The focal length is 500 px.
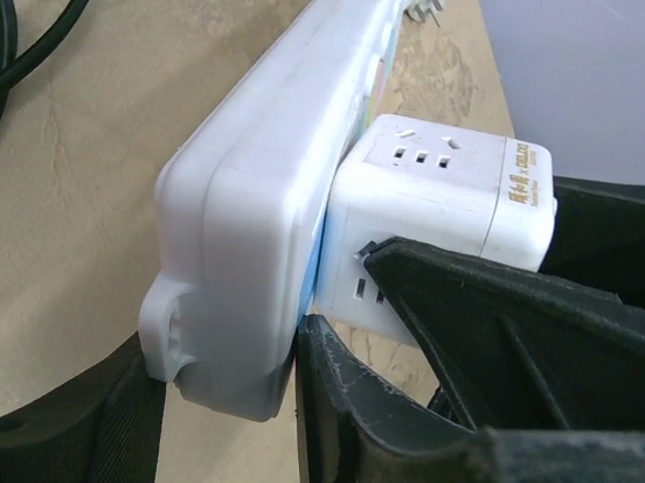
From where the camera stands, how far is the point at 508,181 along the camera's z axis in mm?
144

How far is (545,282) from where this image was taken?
12.9 cm

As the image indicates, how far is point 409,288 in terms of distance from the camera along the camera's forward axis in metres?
0.14

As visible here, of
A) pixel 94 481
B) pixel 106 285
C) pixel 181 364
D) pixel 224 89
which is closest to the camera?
pixel 94 481

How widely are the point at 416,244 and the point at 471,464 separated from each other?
0.10 metres

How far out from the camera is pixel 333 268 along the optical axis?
14.7cm

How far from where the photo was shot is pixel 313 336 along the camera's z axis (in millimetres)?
123

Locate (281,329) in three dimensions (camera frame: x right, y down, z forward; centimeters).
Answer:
(-0.9, 2.0, 11.1)

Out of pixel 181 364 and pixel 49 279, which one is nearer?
pixel 181 364

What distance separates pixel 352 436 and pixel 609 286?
151mm

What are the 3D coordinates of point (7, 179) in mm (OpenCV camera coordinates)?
(-122, -24, 181)

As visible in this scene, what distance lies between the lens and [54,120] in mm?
196

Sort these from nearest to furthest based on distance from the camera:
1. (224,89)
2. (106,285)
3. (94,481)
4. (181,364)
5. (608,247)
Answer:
(94,481) < (181,364) < (608,247) < (106,285) < (224,89)

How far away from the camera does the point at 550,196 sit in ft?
0.47

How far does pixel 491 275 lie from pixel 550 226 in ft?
0.07

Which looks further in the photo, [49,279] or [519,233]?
[49,279]

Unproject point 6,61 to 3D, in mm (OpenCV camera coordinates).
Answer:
(-116, -66, 171)

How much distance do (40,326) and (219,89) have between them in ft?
0.49

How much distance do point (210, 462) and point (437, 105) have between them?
0.35 metres

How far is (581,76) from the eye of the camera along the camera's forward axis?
589 millimetres

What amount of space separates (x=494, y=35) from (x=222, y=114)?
1.895ft

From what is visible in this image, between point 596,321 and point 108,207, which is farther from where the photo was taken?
point 108,207

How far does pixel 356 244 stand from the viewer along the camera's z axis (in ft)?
0.47
